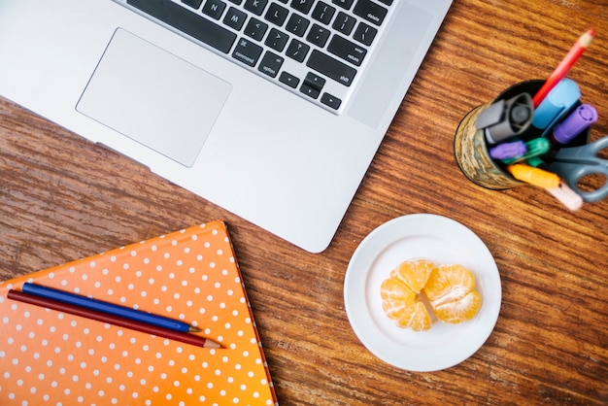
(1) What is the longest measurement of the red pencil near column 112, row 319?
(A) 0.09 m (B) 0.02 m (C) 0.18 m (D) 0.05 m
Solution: (C)
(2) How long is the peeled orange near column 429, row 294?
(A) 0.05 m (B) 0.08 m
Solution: (B)
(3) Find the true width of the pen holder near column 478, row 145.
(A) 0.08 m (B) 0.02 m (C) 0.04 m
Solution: (A)
